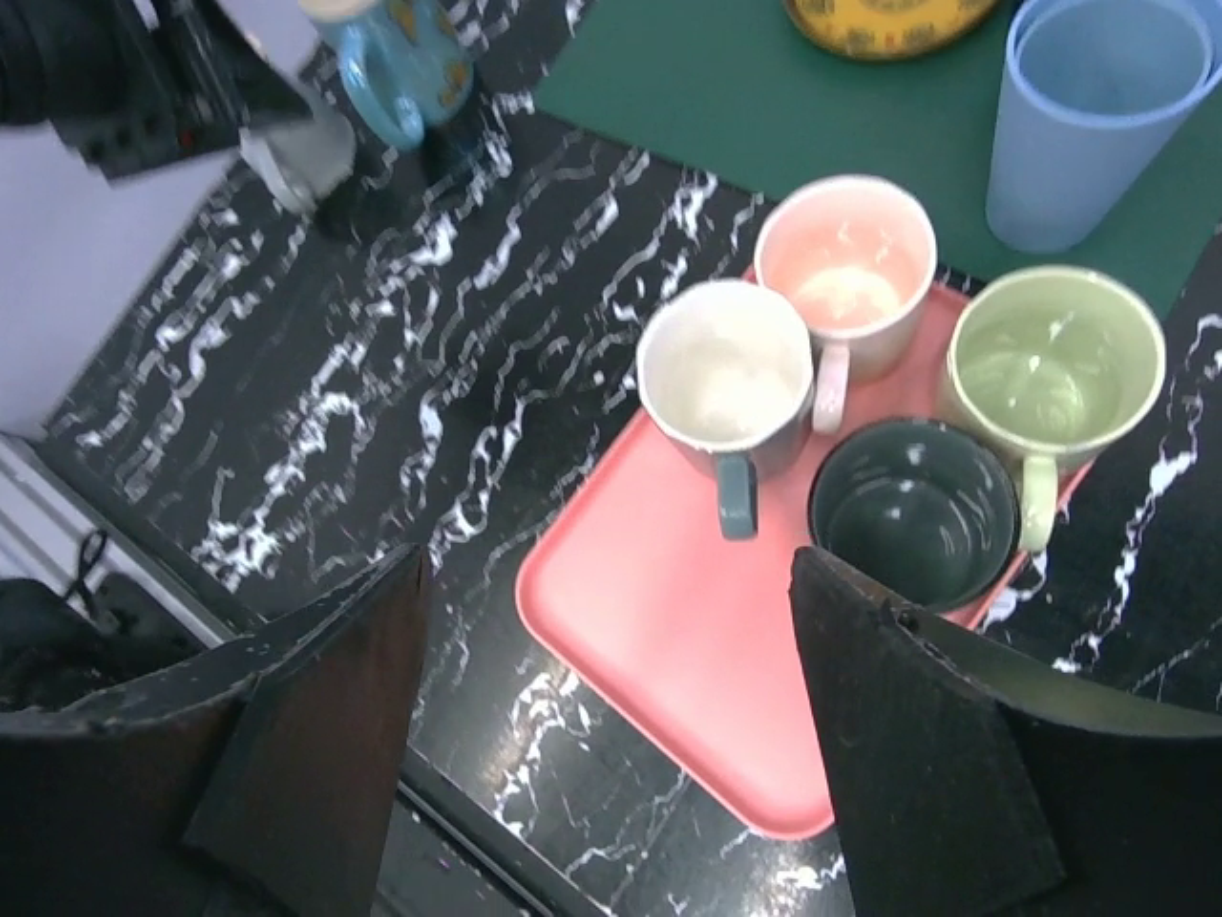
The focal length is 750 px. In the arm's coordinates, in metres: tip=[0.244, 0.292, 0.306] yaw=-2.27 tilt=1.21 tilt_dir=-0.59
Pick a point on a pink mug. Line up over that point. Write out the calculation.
Pink mug: pixel (846, 247)
Spot straight below the gripper: (764, 661)
Offset right in the picture ≈ 0.066 m
Offset up in the picture ≈ 0.209 m
Picture right, in the arm's axes = (cos(yaw), sin(yaw)) = (cos(-2.27), sin(-2.27)) = (-0.644, -0.765)
Picture up, in the arm's axes = (-sin(yaw), cos(yaw)) = (0.765, -0.644)
Move = offset right × picture right + offset up × picture up = 0.066 × (-0.644, -0.765) + 0.209 × (0.765, -0.644) = (0.117, -0.185) m
Goal = tip + move = (0.244, 0.292) + (0.117, -0.185) = (0.361, 0.107) m
Distance to move = √(0.117² + (-0.185)²) = 0.219 m
Lined up to begin with (within 0.02 m)? 0.219 ≥ 0.02, so no
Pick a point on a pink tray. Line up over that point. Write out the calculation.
Pink tray: pixel (663, 612)
Spot straight below the gripper: (764, 661)
Offset right in the picture ≈ -0.055 m
Offset up in the picture ≈ 0.030 m
Picture right, in the arm's axes = (cos(yaw), sin(yaw)) = (cos(-2.27), sin(-2.27)) = (-0.644, -0.765)
Picture up, in the arm's axes = (-sin(yaw), cos(yaw)) = (0.765, -0.644)
Move = offset right × picture right + offset up × picture up = -0.055 × (-0.644, -0.765) + 0.030 × (0.765, -0.644) = (0.058, 0.023) m
Goal = tip + move = (0.244, 0.292) + (0.058, 0.023) = (0.302, 0.315) m
Distance to move = √(0.058² + 0.023²) = 0.062 m
Lined up to begin with (within 0.02 m)? 0.062 ≥ 0.02, so no
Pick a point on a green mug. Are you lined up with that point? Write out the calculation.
Green mug: pixel (1058, 352)
Spot straight below the gripper: (764, 661)
Offset right in the picture ≈ 0.165 m
Offset up in the picture ≈ 0.145 m
Picture right, in the arm's axes = (cos(yaw), sin(yaw)) = (cos(-2.27), sin(-2.27)) = (-0.644, -0.765)
Picture up, in the arm's axes = (-sin(yaw), cos(yaw)) = (0.765, -0.644)
Move = offset right × picture right + offset up × picture up = 0.165 × (-0.644, -0.765) + 0.145 × (0.765, -0.644) = (0.005, -0.220) m
Goal = tip + move = (0.244, 0.292) + (0.005, -0.220) = (0.249, 0.072) m
Distance to move = √(0.005² + (-0.220)²) = 0.220 m
Lined up (within 0.02 m)? 0.220 ≥ 0.02, so no
